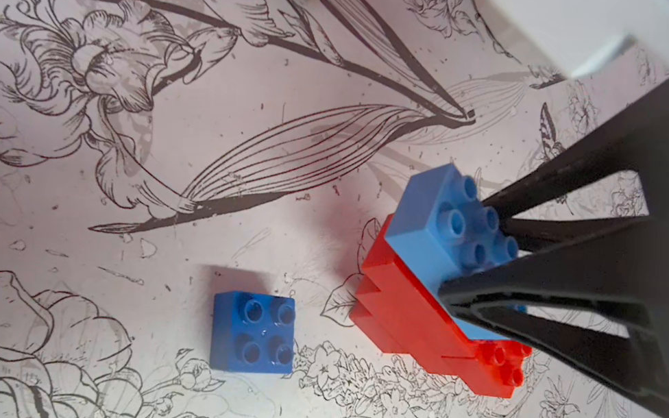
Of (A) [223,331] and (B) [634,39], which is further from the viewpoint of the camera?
(A) [223,331]

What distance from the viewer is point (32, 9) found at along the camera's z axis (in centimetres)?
17.7

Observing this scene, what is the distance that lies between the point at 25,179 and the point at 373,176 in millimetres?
179

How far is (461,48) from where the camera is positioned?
36.1 centimetres

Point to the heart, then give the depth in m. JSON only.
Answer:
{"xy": [415, 321], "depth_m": 0.216}

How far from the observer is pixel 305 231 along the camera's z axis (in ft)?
0.785

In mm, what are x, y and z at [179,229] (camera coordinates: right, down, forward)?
(-69, 9, 196)

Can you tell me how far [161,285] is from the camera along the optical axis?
0.609 feet

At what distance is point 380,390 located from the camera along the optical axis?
0.817 feet

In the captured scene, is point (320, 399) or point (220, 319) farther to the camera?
point (320, 399)

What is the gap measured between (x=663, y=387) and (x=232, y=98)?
0.641 ft

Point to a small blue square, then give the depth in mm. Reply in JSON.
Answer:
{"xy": [251, 332], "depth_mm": 186}

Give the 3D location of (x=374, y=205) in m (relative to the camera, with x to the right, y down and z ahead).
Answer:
(0.021, 0.000, 0.274)

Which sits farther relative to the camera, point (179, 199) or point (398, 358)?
point (398, 358)

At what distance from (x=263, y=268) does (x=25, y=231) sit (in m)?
0.102

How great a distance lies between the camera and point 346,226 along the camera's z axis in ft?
0.846

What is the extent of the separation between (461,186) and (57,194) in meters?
0.151

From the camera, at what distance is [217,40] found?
229 mm

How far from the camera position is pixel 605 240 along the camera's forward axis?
0.134 meters
